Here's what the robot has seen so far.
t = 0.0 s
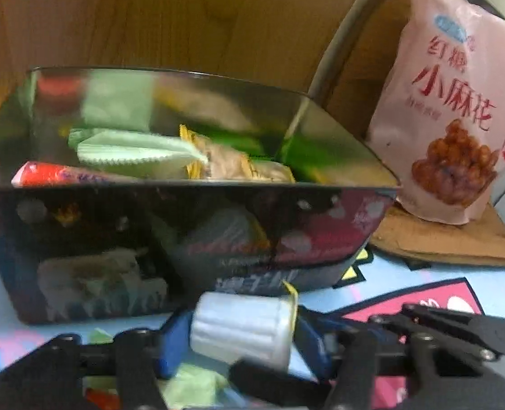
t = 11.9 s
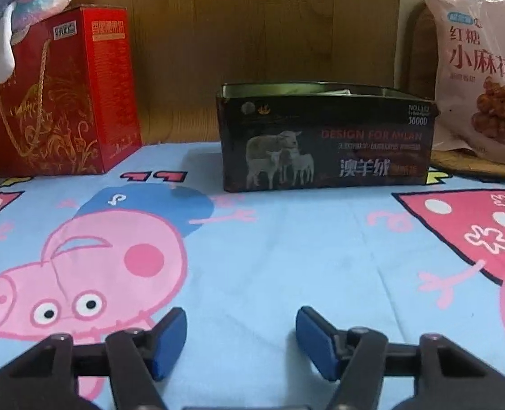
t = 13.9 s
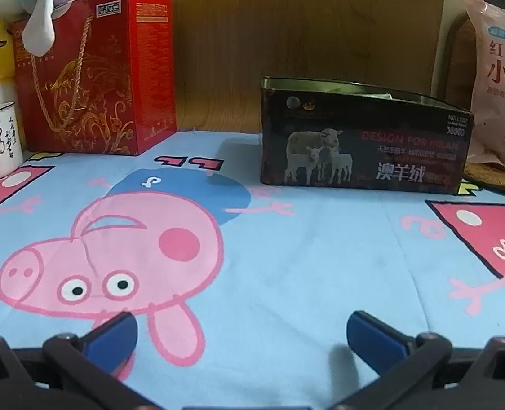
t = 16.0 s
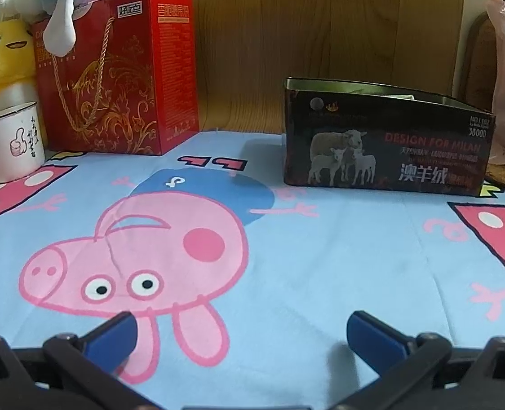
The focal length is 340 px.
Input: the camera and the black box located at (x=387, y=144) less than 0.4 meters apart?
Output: yes
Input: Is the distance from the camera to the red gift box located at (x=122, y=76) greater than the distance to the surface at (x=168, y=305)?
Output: yes
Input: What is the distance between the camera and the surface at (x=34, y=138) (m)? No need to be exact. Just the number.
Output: 0.34
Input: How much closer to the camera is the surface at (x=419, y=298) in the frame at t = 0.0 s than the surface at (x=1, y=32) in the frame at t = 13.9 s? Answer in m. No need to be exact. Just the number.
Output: 0.08
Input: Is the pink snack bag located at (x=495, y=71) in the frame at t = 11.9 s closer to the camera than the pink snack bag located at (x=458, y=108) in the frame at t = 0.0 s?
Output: no
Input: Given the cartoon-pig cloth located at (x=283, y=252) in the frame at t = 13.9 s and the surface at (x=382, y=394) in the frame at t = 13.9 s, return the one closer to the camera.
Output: surface at (x=382, y=394) in the frame at t = 13.9 s
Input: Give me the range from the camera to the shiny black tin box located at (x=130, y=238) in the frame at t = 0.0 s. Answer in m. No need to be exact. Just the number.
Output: 0.12
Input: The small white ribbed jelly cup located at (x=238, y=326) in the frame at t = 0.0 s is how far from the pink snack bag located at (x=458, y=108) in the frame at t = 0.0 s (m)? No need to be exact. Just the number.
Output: 0.26
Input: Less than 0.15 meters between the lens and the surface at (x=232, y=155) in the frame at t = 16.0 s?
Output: no
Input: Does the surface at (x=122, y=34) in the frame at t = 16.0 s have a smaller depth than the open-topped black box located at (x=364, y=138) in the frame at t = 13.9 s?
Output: no
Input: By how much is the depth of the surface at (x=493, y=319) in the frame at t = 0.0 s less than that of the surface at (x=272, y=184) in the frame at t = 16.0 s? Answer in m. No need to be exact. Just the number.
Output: 0.15
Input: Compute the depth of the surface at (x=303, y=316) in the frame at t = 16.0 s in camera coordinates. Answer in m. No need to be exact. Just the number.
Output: 0.16
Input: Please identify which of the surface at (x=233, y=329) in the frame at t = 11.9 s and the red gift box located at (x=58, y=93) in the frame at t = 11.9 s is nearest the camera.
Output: surface at (x=233, y=329) in the frame at t = 11.9 s
